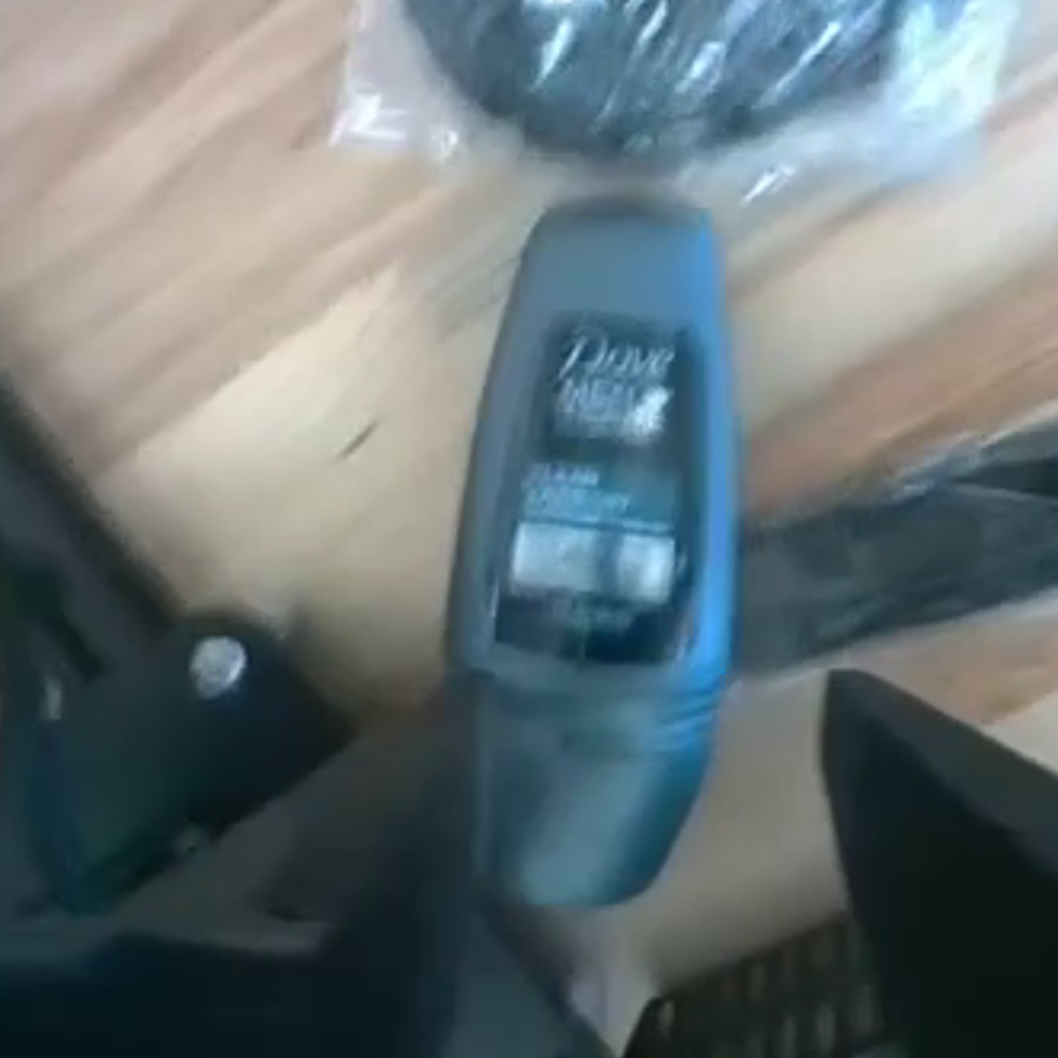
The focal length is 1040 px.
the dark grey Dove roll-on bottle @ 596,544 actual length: 4.5 in
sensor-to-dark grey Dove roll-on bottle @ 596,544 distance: 6.0 in
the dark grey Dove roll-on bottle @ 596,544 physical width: 1.7 in
